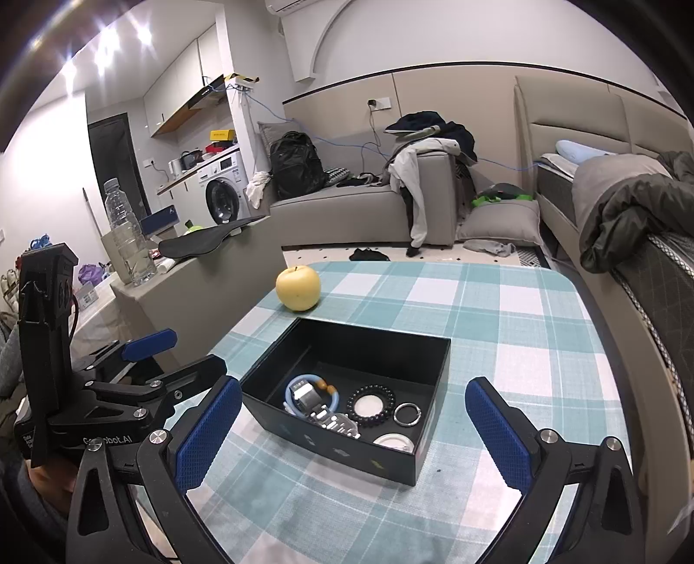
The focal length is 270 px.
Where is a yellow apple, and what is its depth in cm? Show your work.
Position in the image: (297, 284)
Edges: (276, 288), (320, 288)
Span in the image = 320 - 276 = 44 px
Real span ~ 7.2 cm
Depth = focal length * real span / span in the image = 270 * 7.2 / 44 = 44.2 cm
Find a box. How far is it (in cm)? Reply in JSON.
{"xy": [350, 357], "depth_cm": 30.3}
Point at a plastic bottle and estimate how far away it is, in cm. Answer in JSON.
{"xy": [138, 247], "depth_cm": 37.7}
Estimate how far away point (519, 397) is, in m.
0.230
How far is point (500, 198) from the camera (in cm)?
133.8
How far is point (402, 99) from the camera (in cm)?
152.1
